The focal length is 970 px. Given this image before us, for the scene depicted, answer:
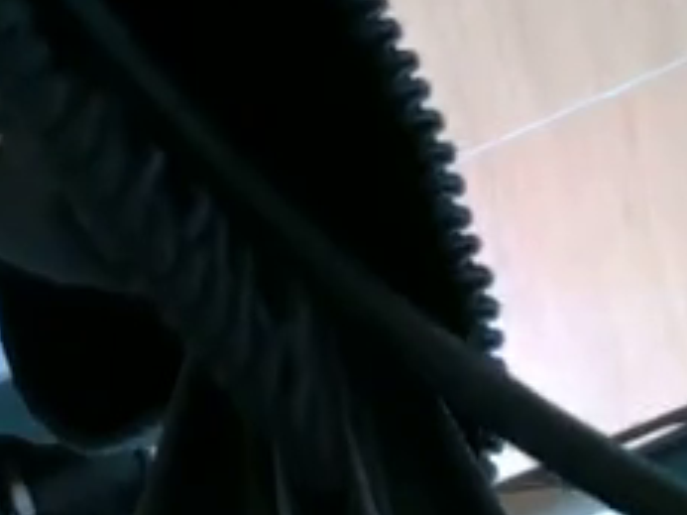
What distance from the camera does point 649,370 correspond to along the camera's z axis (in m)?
1.550

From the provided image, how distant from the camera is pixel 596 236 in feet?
4.904

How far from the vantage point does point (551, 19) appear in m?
1.444

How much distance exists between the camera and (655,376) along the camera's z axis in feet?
5.097

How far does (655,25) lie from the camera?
4.966ft

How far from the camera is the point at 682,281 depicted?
1.562 meters

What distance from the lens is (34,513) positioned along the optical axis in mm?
987

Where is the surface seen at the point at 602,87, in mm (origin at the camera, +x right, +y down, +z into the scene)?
(362, -239, 1484)

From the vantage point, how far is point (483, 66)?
4.605 feet

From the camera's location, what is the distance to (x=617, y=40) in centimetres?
148.9
